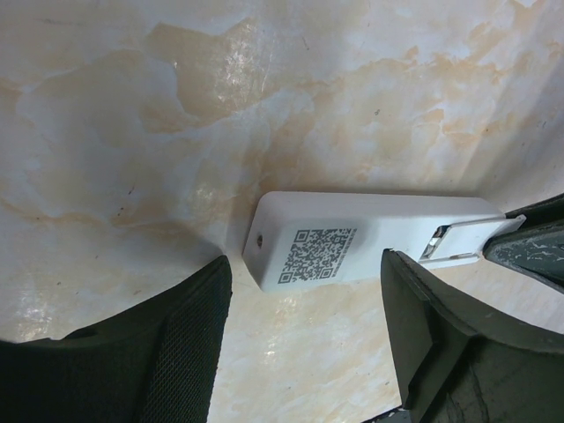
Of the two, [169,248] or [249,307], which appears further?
[249,307]

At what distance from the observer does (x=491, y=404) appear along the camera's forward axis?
6.3cm

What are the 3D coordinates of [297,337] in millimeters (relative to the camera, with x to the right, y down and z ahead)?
(9, 68, 205)

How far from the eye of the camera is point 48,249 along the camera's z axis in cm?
11.8

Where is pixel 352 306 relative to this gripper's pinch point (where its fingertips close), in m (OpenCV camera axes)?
(0.030, 0.035, 0.068)

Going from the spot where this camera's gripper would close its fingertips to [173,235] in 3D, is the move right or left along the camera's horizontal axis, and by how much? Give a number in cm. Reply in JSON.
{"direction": "left", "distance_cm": 4.9}

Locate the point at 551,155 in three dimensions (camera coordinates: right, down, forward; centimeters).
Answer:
(18.6, -3.9, 24.8)

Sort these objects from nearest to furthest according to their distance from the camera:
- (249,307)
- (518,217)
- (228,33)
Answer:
(228,33) → (249,307) → (518,217)

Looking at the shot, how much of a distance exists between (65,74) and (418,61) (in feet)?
0.406

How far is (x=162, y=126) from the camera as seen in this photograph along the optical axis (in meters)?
0.116

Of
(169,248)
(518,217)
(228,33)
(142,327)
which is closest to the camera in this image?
(142,327)

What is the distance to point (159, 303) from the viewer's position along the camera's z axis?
9.7cm

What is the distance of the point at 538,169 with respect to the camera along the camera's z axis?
24.9cm

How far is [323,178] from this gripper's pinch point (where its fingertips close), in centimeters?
3.5

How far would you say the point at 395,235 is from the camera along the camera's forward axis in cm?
16.3

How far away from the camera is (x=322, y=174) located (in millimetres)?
155

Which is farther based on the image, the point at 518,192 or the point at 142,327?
the point at 518,192

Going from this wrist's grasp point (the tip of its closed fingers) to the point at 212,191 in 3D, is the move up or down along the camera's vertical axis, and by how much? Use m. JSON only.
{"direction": "up", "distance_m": 0.026}

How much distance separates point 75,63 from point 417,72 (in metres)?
0.123

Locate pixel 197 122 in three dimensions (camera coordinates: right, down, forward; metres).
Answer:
(-0.026, -0.028, 0.120)

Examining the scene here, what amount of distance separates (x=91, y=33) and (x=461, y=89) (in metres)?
0.151

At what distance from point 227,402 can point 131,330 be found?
0.147 metres

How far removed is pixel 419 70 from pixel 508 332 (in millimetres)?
114

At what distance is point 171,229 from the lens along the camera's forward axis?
13.5cm

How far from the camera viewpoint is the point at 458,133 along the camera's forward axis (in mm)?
186

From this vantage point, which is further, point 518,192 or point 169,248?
point 518,192
